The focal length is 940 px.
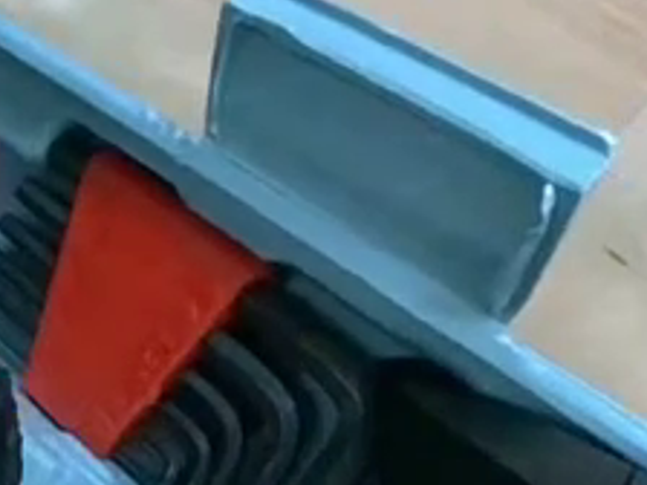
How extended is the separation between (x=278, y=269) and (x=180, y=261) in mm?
13

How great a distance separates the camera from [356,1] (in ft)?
0.43

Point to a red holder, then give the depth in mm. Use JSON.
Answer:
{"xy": [131, 310], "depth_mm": 121}

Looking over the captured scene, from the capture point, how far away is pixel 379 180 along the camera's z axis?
0.10 meters

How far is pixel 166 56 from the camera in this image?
14.0 centimetres

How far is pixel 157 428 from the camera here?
123mm

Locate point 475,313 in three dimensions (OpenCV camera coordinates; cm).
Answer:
(1.5, 0.7, 10.3)

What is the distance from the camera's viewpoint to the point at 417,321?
0.337 feet

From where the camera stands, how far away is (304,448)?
11.6 cm

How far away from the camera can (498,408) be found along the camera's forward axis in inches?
3.71

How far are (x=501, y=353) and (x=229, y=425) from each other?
1.44 inches

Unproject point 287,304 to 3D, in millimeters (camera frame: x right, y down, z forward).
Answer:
(-5, 8, 116)

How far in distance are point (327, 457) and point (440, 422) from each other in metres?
0.03

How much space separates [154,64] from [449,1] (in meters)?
0.04

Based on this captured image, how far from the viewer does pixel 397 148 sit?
9.9cm
